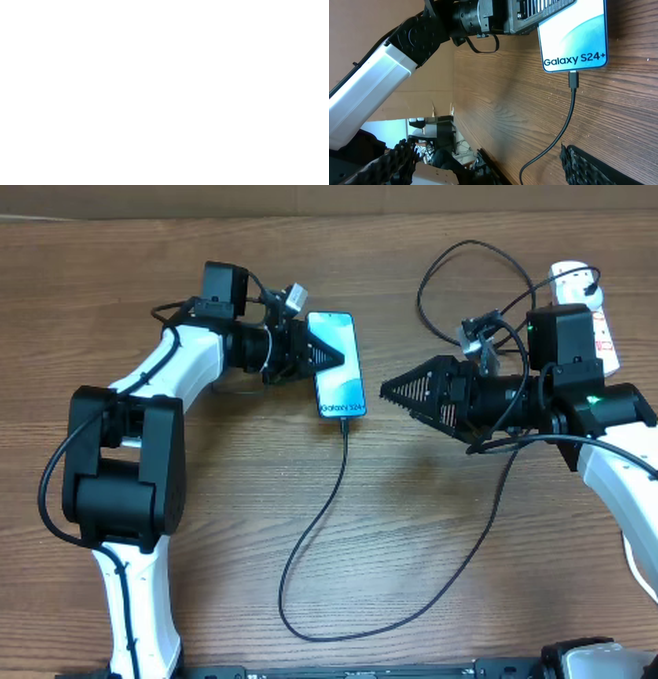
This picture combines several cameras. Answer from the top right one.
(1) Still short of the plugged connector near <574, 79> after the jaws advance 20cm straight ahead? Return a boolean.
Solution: False
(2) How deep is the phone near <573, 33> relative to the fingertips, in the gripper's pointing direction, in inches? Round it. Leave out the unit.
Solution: 5
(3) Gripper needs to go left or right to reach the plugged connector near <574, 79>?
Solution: right
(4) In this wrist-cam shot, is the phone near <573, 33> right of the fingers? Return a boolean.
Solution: True
